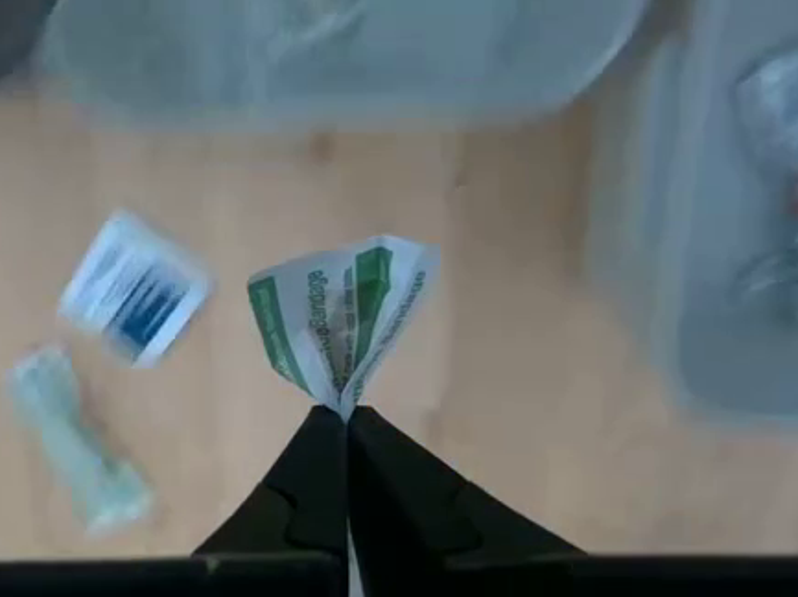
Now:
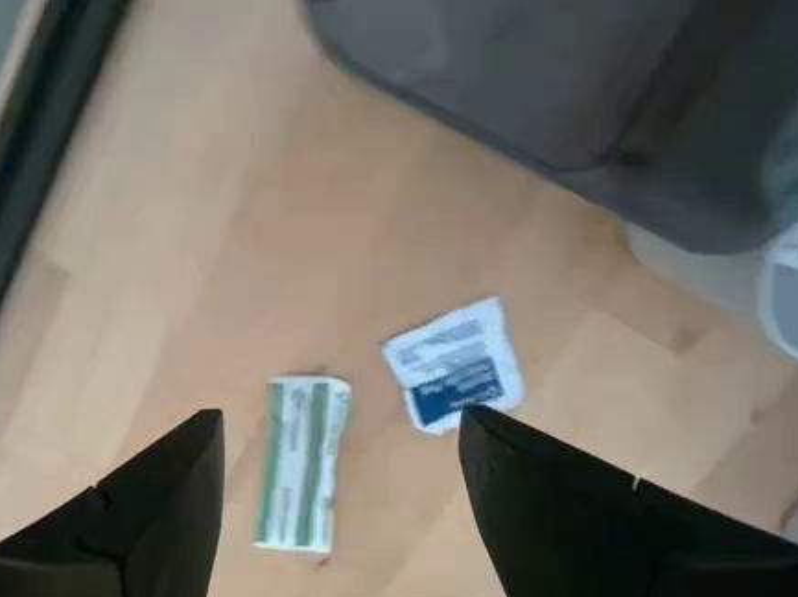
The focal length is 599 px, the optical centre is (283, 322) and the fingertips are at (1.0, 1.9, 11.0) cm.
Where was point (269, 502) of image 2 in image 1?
[72, 492]
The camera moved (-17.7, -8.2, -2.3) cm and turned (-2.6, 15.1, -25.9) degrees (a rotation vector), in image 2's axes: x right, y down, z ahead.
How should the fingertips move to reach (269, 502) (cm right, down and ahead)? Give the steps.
Same point in image 1: (72, 492)
Lens distortion: small
Without the rotation = (72, 492) rotated by (2.6, -15.1, 25.9) degrees = (-180, 325)
Parallax in x = -180 − 269 = -449 px
Pixels from centre = -180 − 283 = -463 px
Depth = (focal length × move right − pixels from centre × move ahead) / parallax = (599 × (-17.7) − (-463) × (-2.3)) / (-449) = (-10602.3 − 1064.9) / (-449) = -11667.2 / (-449) = 26.0 cm
Right of the camera = (x − centre x) × depth / focal length = (269 − 283) × 26.0 / 599 = -0.6 cm
Down from the camera = (y − centre y) × depth / focal length = (502 − 322) × 26.0 / 599 = 7.8 cm
From the fingertips = (right, down, depth) − fingertips = (-0.6, 7.8, 26.0) − (1.0, 1.9, 11.0) = (-1.6, 5.9, 15.0) cm
Between the fingers? no
